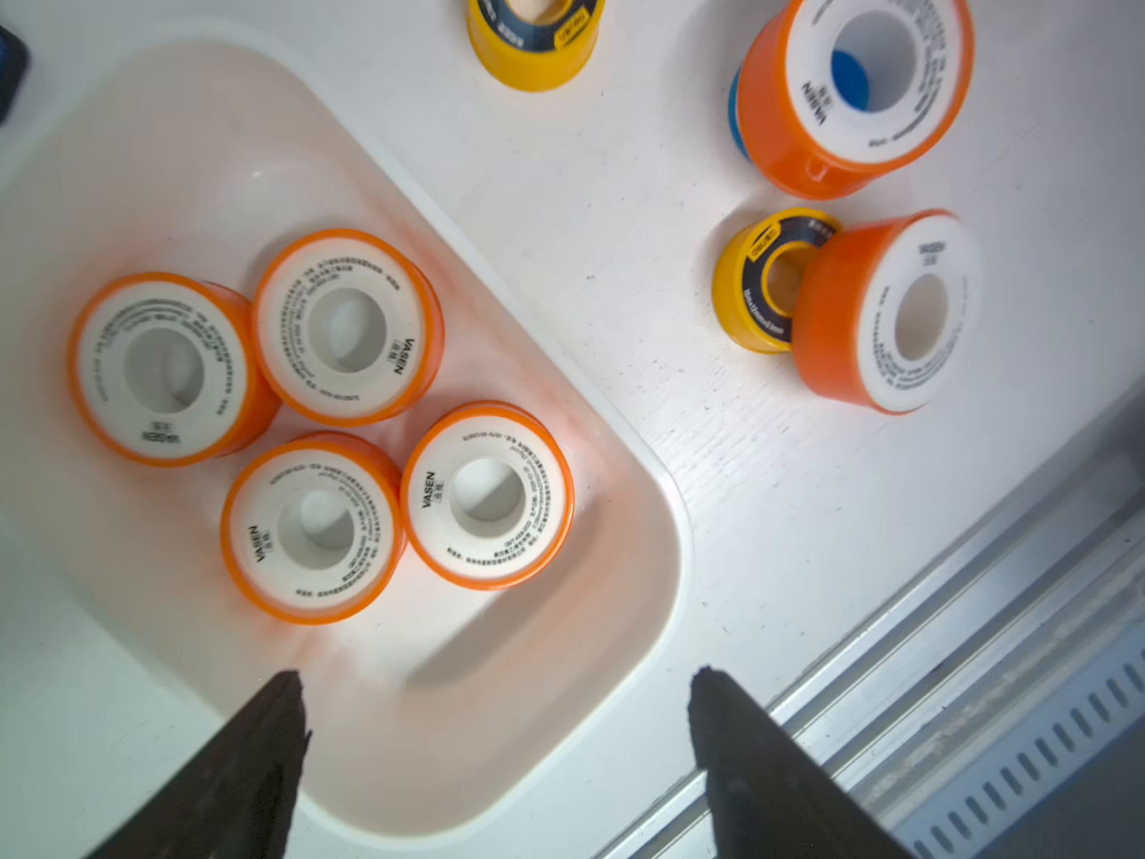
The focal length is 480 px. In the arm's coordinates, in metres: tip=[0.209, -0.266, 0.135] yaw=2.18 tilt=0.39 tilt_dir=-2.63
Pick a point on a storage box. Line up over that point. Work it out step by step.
Storage box: pixel (146, 134)
Going straight down, the gripper lands at: (504, 535)
Offset right in the image: about -0.121 m
Offset up in the image: about 0.137 m
Image right, in the arm's axes = (cos(yaw), sin(yaw)) = (cos(2.18), sin(2.18)) = (-0.572, 0.820)
Image up, in the arm's axes = (-sin(yaw), cos(yaw)) = (-0.820, -0.572)
Move = offset right * image right + offset up * image up = -0.121 * (-0.572, 0.820) + 0.137 * (-0.820, -0.572) = (-0.043, -0.178) m
New position = tip + move = (0.209, -0.266) + (-0.043, -0.178) = (0.166, -0.444) m
Length of the move = sqrt((-0.043)^2 + (-0.178)^2) = 0.183 m
Lined up before the move (within 0.02 m)? 0.183 >= 0.02, so no
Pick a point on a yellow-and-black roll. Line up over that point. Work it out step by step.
Yellow-and-black roll: pixel (756, 287)
Going straight down, the gripper lands at: (504, 535)
Offset right in the image: about 0.104 m
Offset up in the image: about 0.093 m
Image right, in the arm's axes = (cos(yaw), sin(yaw)) = (cos(2.18), sin(2.18)) = (-0.572, 0.820)
Image up, in the arm's axes = (-sin(yaw), cos(yaw)) = (-0.820, -0.572)
Move = offset right * image right + offset up * image up = 0.104 * (-0.572, 0.820) + 0.093 * (-0.820, -0.572) = (-0.136, 0.032) m
New position = tip + move = (0.209, -0.266) + (-0.136, 0.032) = (0.073, -0.234) m
Length of the move = sqrt((-0.136)^2 + 0.032^2) = 0.140 m
Lined up before the move (within 0.02 m)? 0.140 >= 0.02, so no
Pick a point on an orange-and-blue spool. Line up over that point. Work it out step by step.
Orange-and-blue spool: pixel (856, 90)
Going straight down, the gripper lands at: (504, 535)
Offset right in the image: about 0.127 m
Offset up in the image: about 0.154 m
Image right, in the arm's axes = (cos(yaw), sin(yaw)) = (cos(2.18), sin(2.18)) = (-0.572, 0.820)
Image up, in the arm's axes = (-sin(yaw), cos(yaw)) = (-0.820, -0.572)
Move = offset right * image right + offset up * image up = 0.127 * (-0.572, 0.820) + 0.154 * (-0.820, -0.572) = (-0.199, 0.016) m
New position = tip + move = (0.209, -0.266) + (-0.199, 0.016) = (0.010, -0.250) m
Length of the move = sqrt((-0.199)^2 + 0.016^2) = 0.200 m
Lined up before the move (within 0.02 m)? 0.200 >= 0.02, so no
